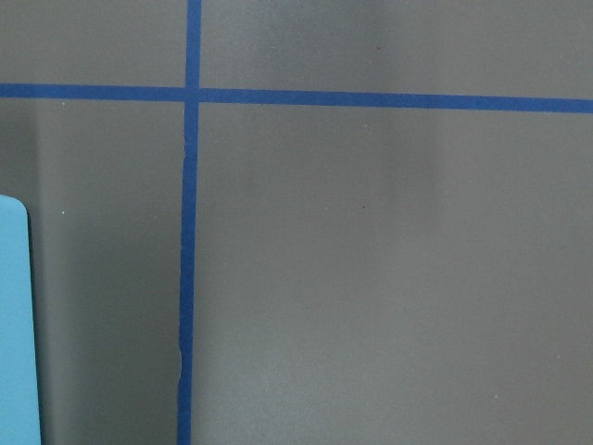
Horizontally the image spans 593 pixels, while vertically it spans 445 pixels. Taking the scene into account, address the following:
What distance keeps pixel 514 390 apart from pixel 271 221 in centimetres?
22.2

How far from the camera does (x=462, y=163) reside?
0.319 m

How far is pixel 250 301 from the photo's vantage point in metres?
0.312

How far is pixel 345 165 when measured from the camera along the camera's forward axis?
0.315 meters

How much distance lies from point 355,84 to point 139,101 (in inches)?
6.17

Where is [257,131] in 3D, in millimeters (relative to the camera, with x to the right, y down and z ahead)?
(-28, -66, 312)

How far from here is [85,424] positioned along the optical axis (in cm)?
30.6

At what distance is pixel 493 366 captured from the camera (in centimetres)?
32.0

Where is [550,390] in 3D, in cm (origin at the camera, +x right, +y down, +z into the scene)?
(19.3, 12.7, 32.2)

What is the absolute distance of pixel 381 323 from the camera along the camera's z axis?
1.039ft

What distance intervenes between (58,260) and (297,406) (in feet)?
0.662

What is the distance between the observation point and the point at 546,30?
0.320 m

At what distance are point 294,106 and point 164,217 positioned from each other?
124 mm

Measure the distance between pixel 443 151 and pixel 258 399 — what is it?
0.227 meters

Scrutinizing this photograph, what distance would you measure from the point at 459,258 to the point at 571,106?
0.469 ft

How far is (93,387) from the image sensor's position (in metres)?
0.306

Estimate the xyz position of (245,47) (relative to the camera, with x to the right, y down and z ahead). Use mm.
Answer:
(-36, -127, 312)

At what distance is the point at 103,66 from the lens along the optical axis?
30.7 cm
